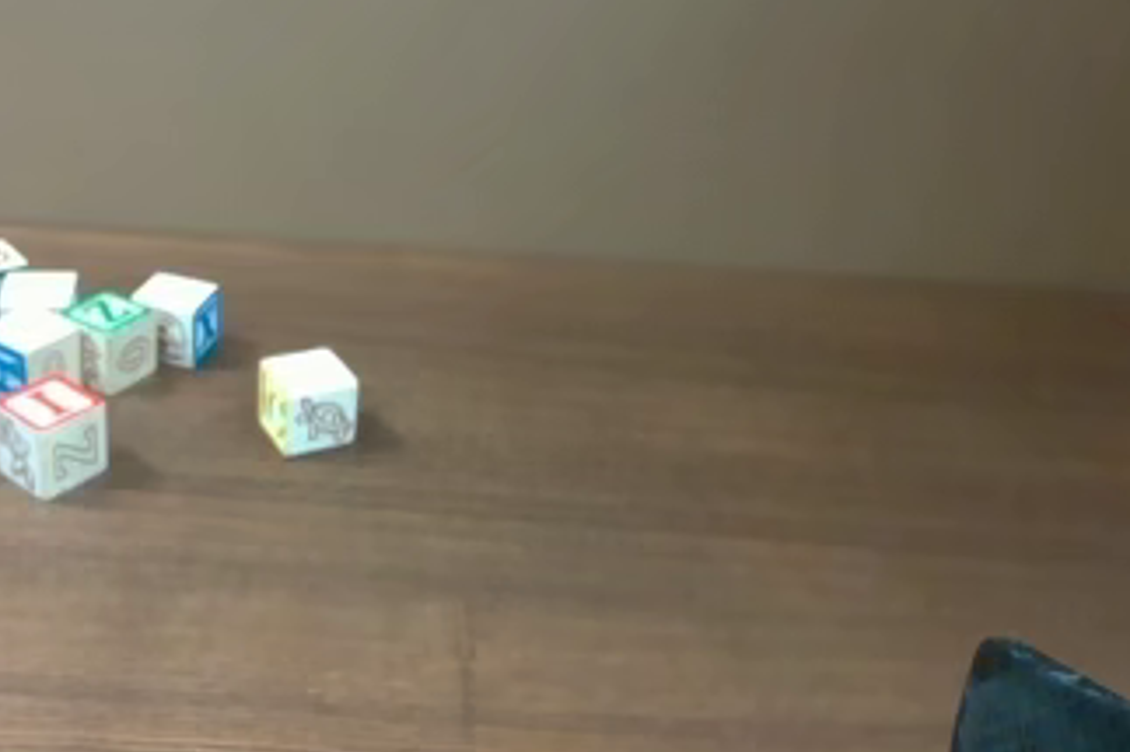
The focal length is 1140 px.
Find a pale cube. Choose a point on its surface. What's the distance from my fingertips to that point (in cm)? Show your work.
Where the fingertips would meet: at (406, 693), depth ≈ 9.5 cm
Pale cube: at (306, 386), depth ≈ 44.0 cm
Forward = object depth − fingertip depth = 44.0 − 9.5 = 34.5 cm
Right of the fingertips ≈ -4.0 cm
Down from the fingertips ≈ 0.8 cm
Total distance = √(forward² + right² + down²) = √(34.5² + (-4.0)² + 0.8²) = 34.7 cm
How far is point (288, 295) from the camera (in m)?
0.572
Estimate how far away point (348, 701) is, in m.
0.334
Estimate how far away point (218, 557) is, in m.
0.385
